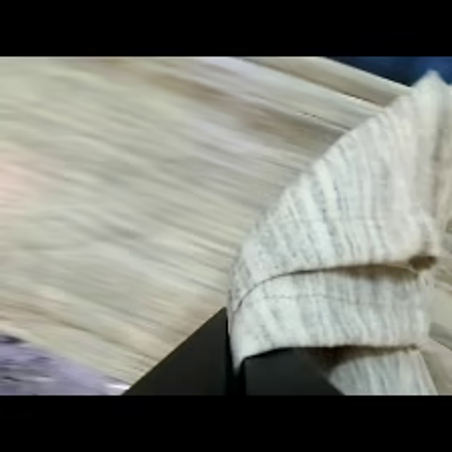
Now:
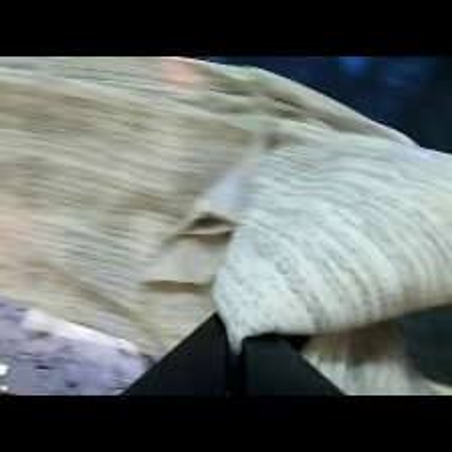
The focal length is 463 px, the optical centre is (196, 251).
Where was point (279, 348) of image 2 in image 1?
on the gripper
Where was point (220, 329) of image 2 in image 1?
on the gripper
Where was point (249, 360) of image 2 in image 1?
on the gripper
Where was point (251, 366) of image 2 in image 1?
on the gripper
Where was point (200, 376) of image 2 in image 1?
on the gripper
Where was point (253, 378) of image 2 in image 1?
on the gripper
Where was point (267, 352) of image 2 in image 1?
on the gripper
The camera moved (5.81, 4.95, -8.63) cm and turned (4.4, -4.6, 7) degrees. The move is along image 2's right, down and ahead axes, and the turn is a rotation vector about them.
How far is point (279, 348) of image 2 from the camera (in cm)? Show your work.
Match in image 1: it moves with the camera, so can't triangulate
Estimated depth ~ 12.8 cm
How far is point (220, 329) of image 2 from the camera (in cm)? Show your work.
Match in image 1: it moves with the camera, so can't triangulate
Estimated depth ~ 14.1 cm
